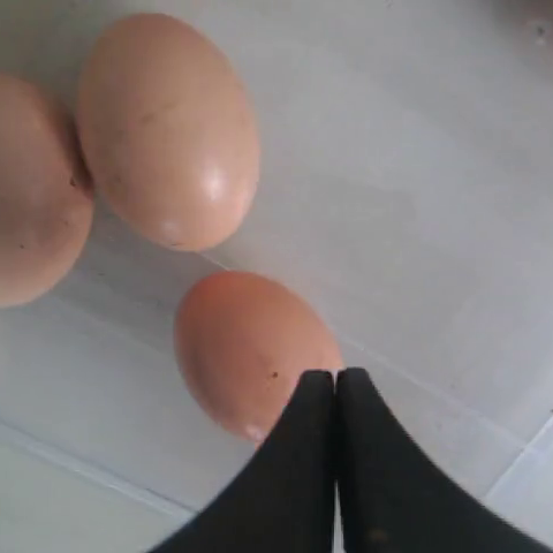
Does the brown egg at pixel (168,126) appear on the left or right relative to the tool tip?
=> left
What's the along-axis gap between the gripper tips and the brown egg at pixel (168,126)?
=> approximately 30 millimetres
